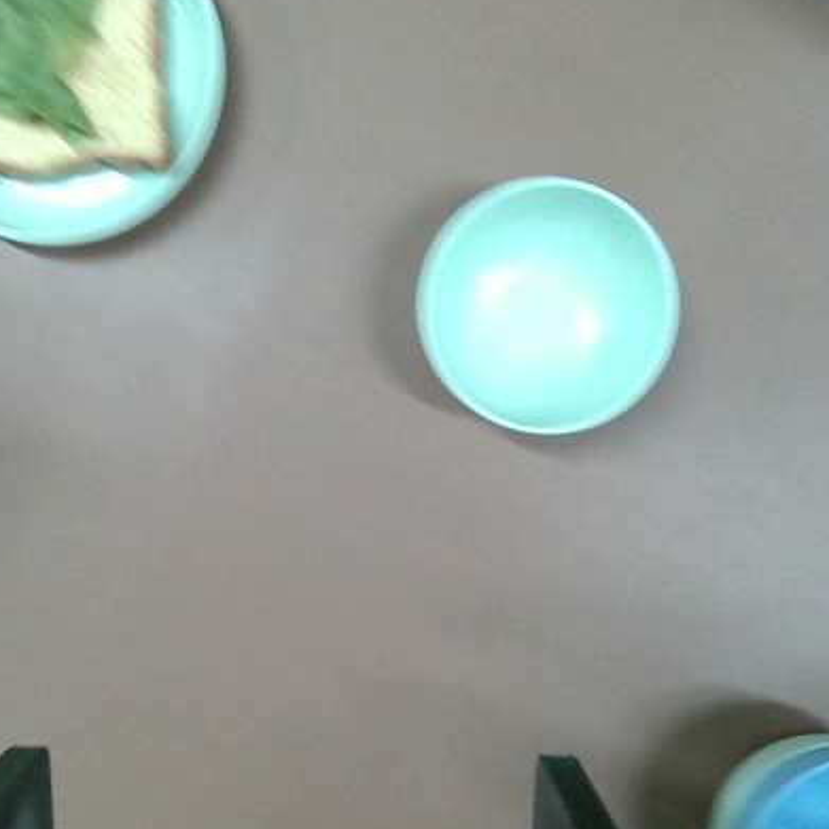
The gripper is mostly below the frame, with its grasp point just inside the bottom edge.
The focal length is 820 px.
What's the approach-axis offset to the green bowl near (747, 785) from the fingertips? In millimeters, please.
about 281 mm

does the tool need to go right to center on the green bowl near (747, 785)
yes

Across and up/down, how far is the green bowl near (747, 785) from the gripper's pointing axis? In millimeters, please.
234 mm right, then 129 mm down

